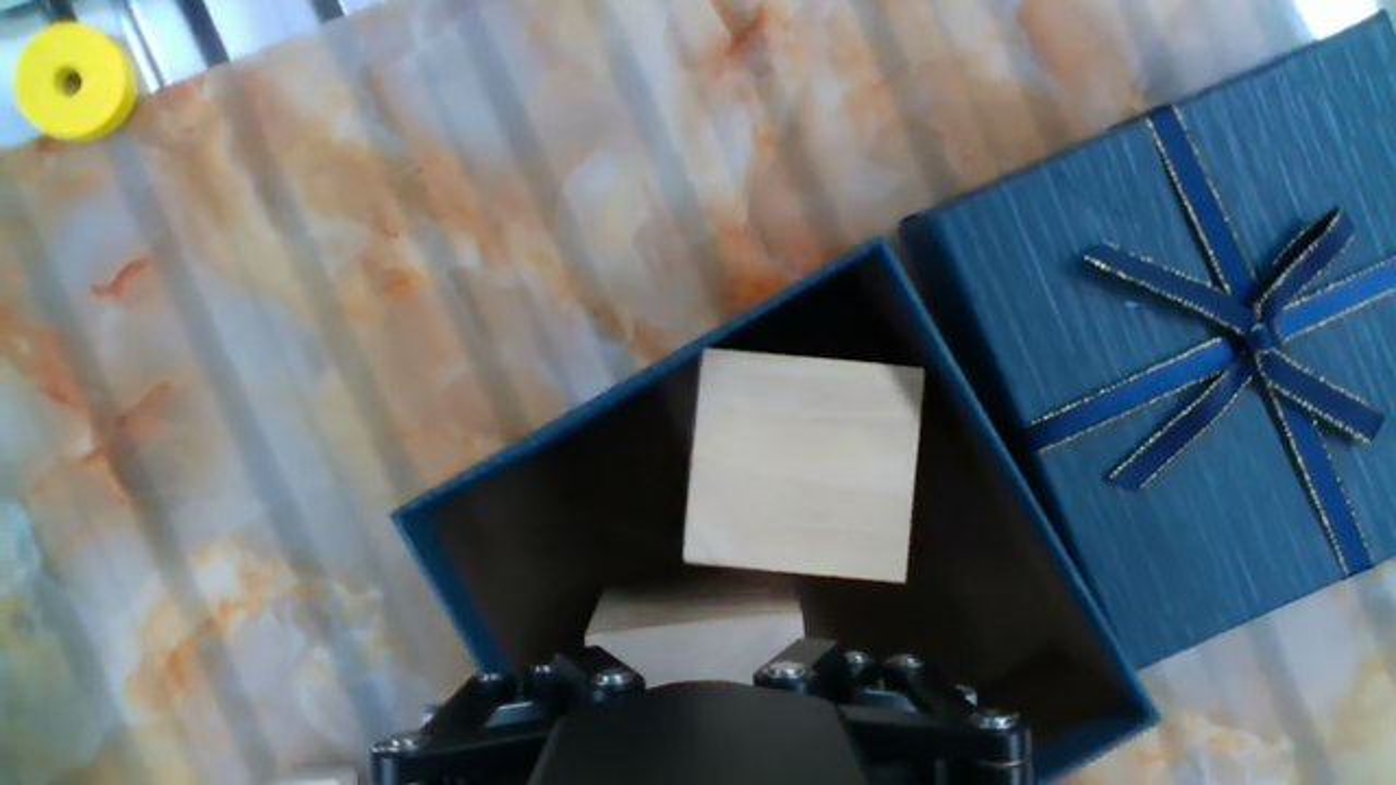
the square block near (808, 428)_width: 6 centimetres
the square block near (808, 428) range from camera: 26 centimetres
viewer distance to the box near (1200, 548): 29 centimetres
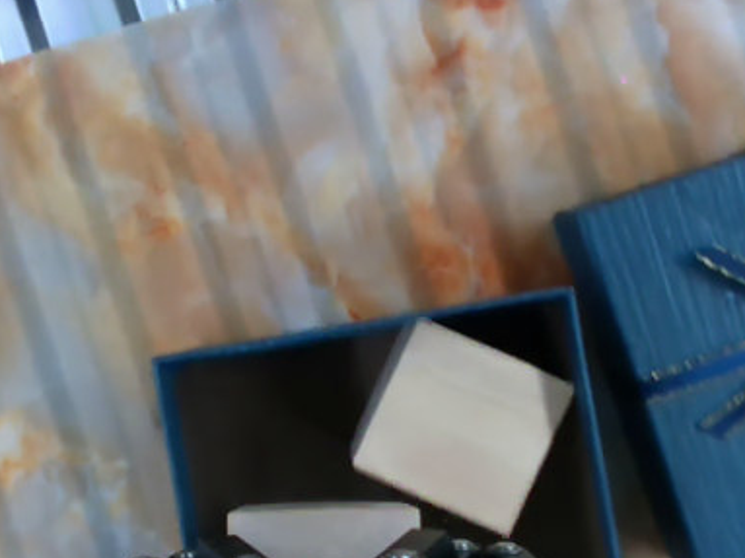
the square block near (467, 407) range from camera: 31 centimetres
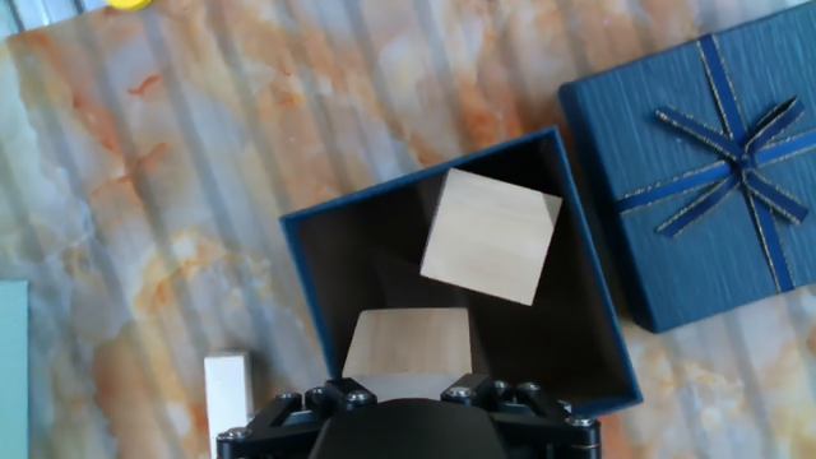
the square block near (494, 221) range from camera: 29 centimetres
